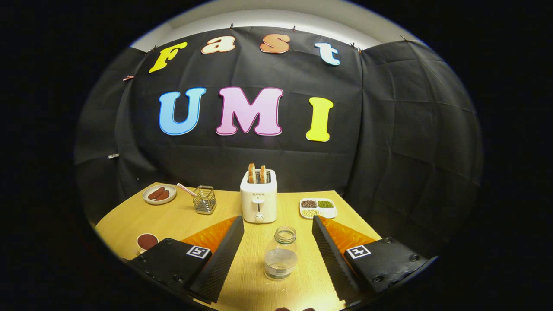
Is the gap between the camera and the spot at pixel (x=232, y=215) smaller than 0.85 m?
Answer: Yes
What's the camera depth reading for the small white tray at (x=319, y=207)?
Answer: About 0.528 m
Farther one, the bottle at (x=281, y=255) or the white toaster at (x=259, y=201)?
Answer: The white toaster
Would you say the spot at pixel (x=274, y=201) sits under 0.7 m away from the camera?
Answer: Yes
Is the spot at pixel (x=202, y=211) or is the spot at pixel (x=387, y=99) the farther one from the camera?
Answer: The spot at pixel (x=387, y=99)
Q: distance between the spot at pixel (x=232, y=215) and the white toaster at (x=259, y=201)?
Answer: About 0.176 m
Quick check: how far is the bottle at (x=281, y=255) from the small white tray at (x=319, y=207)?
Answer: About 0.394 m
